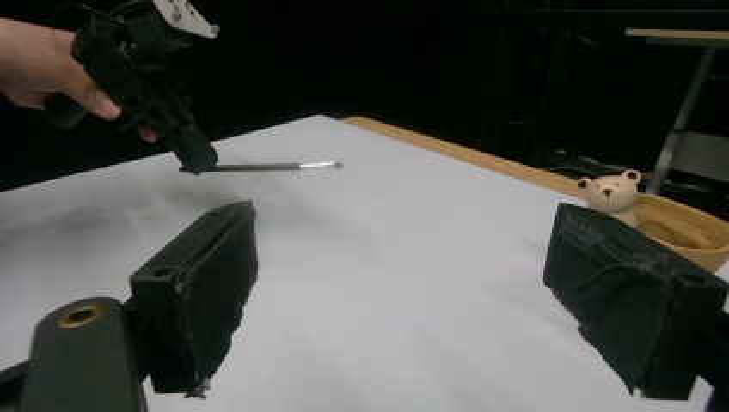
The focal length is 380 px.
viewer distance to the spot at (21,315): 28.0cm
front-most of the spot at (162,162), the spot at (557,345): The spot at (557,345)
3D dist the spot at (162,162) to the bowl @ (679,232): 59.0cm
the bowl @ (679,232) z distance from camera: 25.8cm
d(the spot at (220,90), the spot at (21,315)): 95.7cm
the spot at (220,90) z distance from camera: 111.8cm
